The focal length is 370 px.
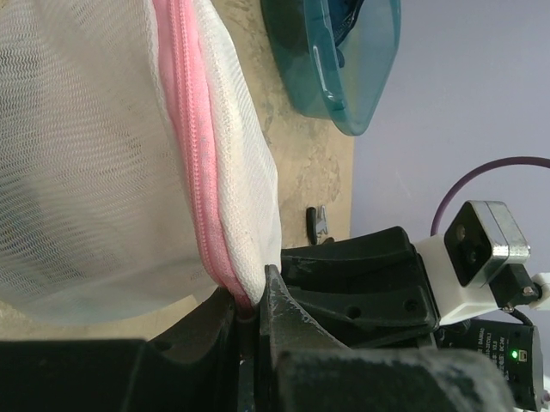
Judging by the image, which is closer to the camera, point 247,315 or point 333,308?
point 247,315

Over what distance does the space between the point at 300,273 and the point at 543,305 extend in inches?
5.55

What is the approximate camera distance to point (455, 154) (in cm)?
68.4

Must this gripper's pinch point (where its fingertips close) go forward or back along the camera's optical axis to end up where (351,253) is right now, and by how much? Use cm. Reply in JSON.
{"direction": "forward", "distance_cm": 9.0}

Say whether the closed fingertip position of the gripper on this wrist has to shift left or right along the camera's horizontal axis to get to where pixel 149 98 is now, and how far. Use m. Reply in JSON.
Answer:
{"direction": "left", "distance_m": 0.028}

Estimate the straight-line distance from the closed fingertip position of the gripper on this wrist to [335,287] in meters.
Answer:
0.110

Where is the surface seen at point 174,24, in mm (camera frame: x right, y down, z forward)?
(-23, -42, 85)

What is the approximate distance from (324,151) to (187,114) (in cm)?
52.7

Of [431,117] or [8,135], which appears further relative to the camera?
[431,117]

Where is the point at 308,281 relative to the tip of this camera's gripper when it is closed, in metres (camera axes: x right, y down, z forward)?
(0.029, 0.022, 0.091)

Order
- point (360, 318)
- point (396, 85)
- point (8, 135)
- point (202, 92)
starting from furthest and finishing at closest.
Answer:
point (396, 85) → point (360, 318) → point (8, 135) → point (202, 92)

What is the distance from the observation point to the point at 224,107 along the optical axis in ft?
0.303

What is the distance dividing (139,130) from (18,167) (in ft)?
0.148

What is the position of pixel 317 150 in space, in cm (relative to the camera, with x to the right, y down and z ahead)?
(6.6, -8.6, 57.6)

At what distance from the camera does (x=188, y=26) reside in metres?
0.085

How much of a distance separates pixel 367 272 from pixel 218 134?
6.88 inches

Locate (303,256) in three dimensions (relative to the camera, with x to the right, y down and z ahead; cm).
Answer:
(1.8, 3.2, 23.4)

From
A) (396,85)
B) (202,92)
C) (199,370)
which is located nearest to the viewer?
(199,370)

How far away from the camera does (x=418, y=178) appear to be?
28.20 inches

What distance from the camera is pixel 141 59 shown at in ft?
0.315

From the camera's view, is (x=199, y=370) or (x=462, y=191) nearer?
(x=199, y=370)

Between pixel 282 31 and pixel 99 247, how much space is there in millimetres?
353

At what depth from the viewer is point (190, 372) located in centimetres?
4.4

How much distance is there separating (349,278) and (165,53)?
0.189 m

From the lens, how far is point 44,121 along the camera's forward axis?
0.118 meters

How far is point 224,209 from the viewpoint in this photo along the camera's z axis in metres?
0.096

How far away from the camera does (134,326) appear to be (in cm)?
28.1
